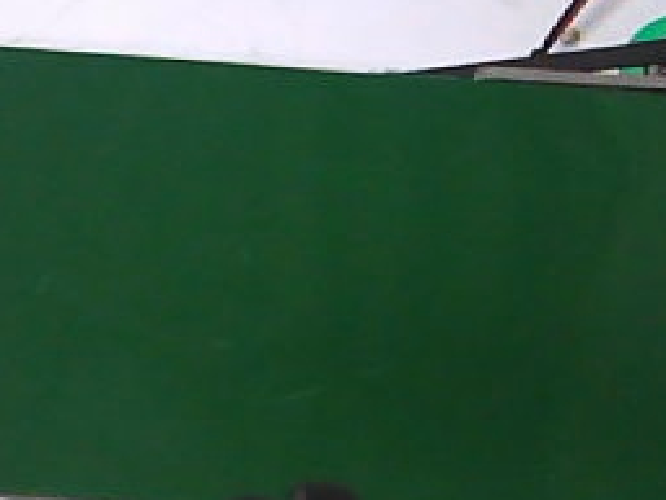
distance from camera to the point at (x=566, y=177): 367 mm
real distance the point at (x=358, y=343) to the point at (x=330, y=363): 10 mm
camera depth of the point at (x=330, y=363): 328 mm
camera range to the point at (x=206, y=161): 366 mm
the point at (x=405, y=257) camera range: 349 mm
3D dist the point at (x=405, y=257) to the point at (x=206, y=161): 65 mm
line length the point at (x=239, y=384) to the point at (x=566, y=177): 114 mm
